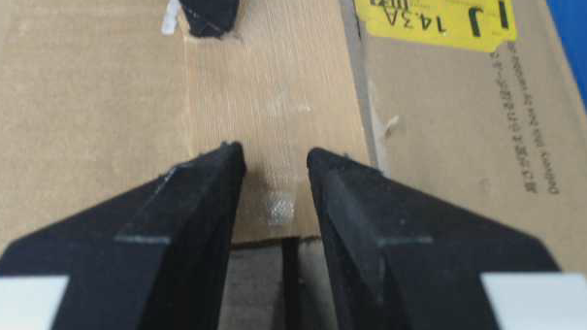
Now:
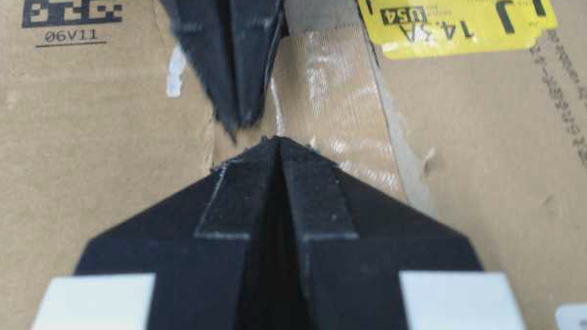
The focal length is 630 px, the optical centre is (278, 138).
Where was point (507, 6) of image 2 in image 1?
[478, 13]
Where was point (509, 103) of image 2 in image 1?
[469, 93]
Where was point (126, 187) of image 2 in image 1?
[114, 110]
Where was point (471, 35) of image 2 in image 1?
[443, 30]
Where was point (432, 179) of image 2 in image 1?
[390, 142]
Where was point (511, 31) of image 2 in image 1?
[478, 35]
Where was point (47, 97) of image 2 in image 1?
[52, 24]
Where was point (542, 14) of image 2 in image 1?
[506, 27]
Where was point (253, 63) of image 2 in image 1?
moved
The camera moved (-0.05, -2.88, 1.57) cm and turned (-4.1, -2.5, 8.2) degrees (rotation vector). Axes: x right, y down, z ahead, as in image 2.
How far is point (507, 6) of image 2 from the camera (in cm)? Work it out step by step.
Match in image 1: (478, 13)
Lens distortion: small
With the camera's turn undone = (478, 13) rotated by (4.1, 2.5, -8.2) degrees = (489, -67)
Disparity in y = -67 - 6 = -73 px
Pixels from centre = -67 - 138 = -205 px
Depth = (focal length · move down - pixels from centre · move ahead) / disparity = (630 · (-2.88) - (-205) · 1.57) / (-73) = (-1814.4 - (-321.85)) / (-73) = -1492.55 / (-73) = 20.4 cm
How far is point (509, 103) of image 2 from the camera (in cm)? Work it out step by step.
Match in image 1: (469, 93)
Lens distortion: small
With the camera's turn undone = (469, 93) rotated by (4.1, 2.5, -8.2) degrees = (489, 17)
Disparity in y = 17 - 103 = -86 px
Pixels from centre = 17 - 138 = -121 px
Depth = (focal length · move down - pixels from centre · move ahead) / disparity = (630 · (-2.88) - (-121) · 1.57) / (-86) = (-1814.4 - (-189.97)) / (-86) = -1624.43 / (-86) = 18.9 cm
